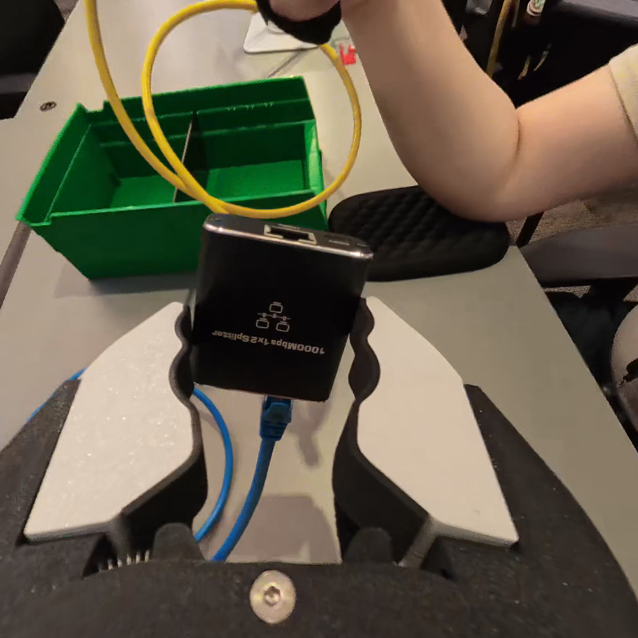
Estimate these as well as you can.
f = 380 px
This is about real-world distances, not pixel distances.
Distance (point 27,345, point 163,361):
39 cm
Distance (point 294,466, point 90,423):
25 cm
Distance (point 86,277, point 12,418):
17 cm
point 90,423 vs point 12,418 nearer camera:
point 90,423
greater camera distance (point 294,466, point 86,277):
point 86,277
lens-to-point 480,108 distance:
33 cm
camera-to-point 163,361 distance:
9 cm
